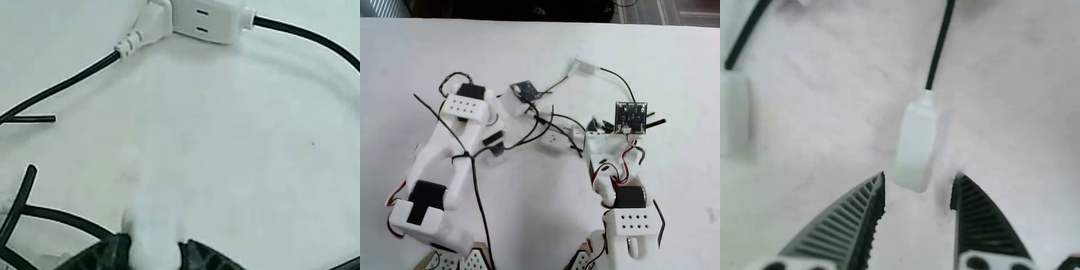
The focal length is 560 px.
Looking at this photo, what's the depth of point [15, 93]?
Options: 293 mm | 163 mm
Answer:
293 mm
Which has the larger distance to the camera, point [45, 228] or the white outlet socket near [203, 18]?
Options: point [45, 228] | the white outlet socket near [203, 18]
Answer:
the white outlet socket near [203, 18]
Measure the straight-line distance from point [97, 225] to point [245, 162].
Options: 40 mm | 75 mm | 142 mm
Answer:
75 mm
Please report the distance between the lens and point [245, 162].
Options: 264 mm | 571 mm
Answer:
264 mm
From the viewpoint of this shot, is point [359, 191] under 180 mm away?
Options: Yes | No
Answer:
No
